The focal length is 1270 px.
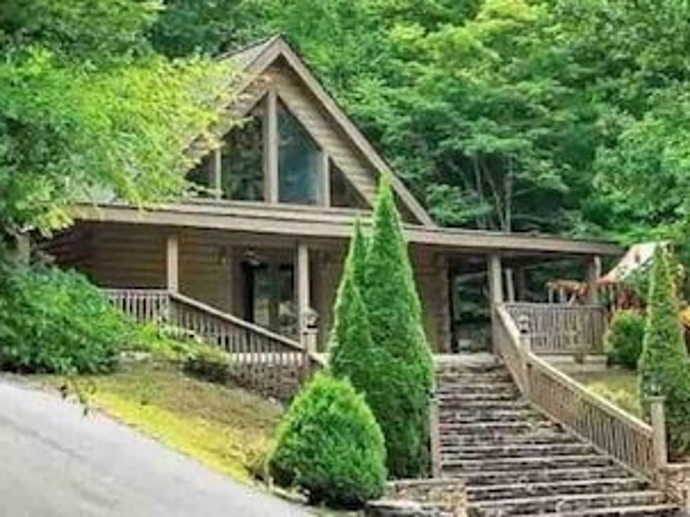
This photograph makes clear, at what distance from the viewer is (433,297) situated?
26.8 m

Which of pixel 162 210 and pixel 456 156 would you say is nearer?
pixel 162 210

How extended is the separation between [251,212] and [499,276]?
556 cm

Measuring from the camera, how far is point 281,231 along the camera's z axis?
21.8 metres

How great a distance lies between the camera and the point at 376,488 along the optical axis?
12540 mm

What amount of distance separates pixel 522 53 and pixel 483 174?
10.7 feet

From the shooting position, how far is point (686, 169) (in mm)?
21421

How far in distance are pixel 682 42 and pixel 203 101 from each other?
14.9 m

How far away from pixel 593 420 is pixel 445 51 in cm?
1550

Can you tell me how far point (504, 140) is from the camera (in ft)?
99.3

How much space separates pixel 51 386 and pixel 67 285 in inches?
296

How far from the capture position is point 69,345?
8783mm

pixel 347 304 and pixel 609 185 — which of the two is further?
pixel 609 185

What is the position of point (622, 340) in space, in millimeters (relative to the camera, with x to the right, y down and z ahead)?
(5038, 1484, 22802)

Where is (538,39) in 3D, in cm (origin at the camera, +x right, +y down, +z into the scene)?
(480, -541, 3148)

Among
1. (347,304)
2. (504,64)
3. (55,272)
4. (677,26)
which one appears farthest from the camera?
(504,64)

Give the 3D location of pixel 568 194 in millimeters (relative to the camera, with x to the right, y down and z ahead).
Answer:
(5708, -1630, 32342)

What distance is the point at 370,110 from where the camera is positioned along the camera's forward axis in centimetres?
3117

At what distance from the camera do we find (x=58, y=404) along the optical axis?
48.9 ft

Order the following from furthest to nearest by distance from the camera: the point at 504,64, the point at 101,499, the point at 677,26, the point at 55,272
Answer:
the point at 504,64 → the point at 677,26 → the point at 101,499 → the point at 55,272

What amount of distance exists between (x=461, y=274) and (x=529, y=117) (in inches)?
168

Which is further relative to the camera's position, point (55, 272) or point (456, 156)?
point (456, 156)

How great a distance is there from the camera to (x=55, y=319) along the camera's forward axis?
8675 millimetres
